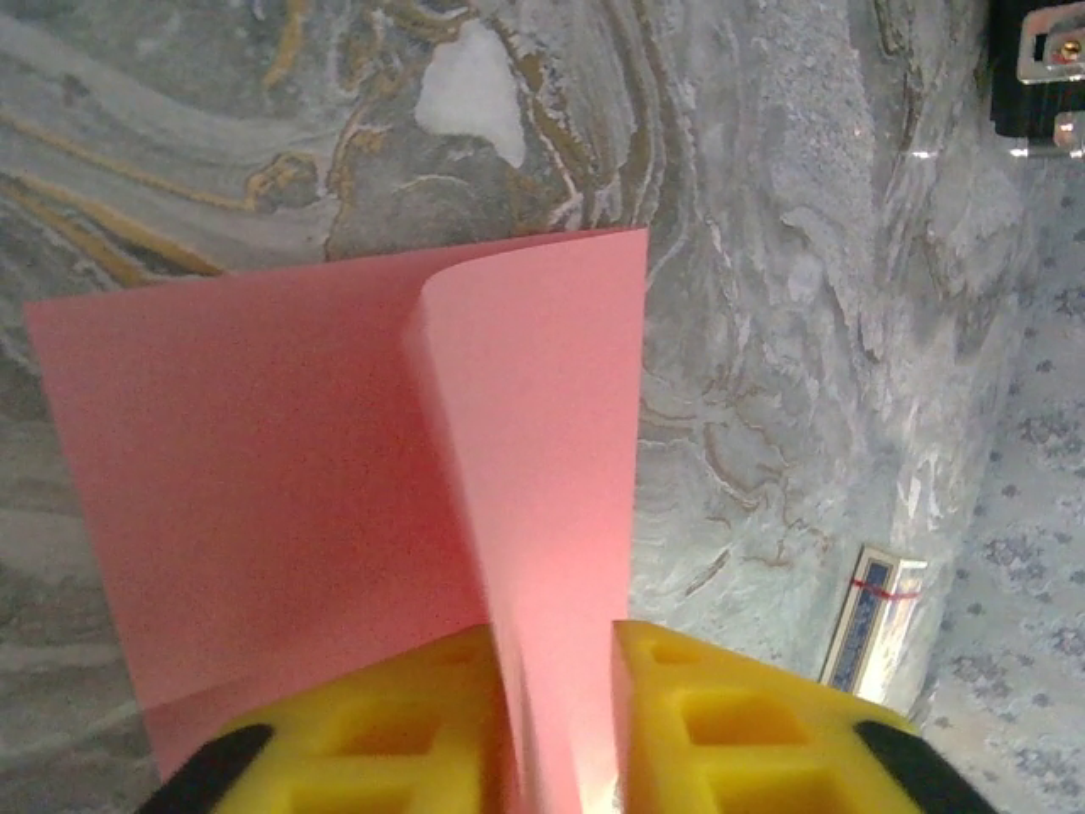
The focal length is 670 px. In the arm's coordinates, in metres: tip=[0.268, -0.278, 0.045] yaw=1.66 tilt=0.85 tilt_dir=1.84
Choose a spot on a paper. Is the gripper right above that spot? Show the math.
Paper: pixel (289, 507)
Where the gripper would land: (432, 583)
Error right in the image ~ -0.022 m
Error up in the image ~ 0.022 m
Image right, in the arm's axes = (cos(yaw), sin(yaw)) = (cos(1.66), sin(1.66)) = (-0.089, 0.996)
Image up, in the arm's axes = (-sin(yaw), cos(yaw)) = (-0.996, -0.089)
Move = error right * image right + error up * image up = -0.022 * (-0.089, 0.996) + 0.022 * (-0.996, -0.089) = (-0.020, -0.024) m
Target = tip + move = (0.268, -0.278) + (-0.020, -0.024) = (0.248, -0.302) m
Length of the move = sqrt((-0.020)**2 + (-0.024)**2) = 0.031 m
Lined up (within 0.02 m)? 0.031 >= 0.02, so no
